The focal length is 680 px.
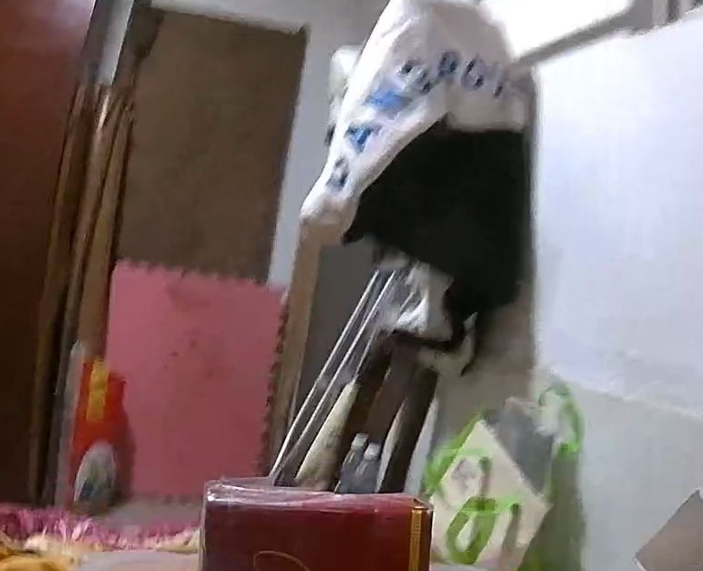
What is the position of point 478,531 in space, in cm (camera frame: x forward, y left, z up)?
(103.2, -21.3, -39.4)

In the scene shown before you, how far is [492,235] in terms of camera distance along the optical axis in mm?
1370

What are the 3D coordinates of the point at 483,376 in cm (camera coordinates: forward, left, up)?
(148.1, -29.6, -19.8)

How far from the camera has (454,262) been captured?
133.3 centimetres

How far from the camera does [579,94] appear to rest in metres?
1.305

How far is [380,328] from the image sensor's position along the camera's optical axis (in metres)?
1.811

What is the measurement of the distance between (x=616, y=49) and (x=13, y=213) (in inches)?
74.26

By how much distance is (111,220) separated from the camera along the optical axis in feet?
8.432

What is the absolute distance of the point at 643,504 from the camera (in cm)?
94.1

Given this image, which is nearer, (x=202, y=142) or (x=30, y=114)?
(x=30, y=114)

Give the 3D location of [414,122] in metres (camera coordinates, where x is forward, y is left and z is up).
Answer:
(1.223, -0.118, 0.307)

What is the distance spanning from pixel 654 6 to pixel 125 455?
7.959 feet

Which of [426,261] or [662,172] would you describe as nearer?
[662,172]

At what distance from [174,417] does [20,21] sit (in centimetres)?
169.7

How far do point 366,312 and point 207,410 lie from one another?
3.543ft

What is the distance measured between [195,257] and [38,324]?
32.03 inches

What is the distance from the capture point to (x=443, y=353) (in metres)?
1.483

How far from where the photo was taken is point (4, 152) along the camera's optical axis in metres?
2.074

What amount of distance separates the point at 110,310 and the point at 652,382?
84.62 inches

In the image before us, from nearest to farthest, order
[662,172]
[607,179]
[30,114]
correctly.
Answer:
1. [662,172]
2. [607,179]
3. [30,114]

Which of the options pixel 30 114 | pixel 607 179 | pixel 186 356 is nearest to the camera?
pixel 607 179

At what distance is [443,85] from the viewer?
1332 millimetres

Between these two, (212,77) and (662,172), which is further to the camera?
(212,77)
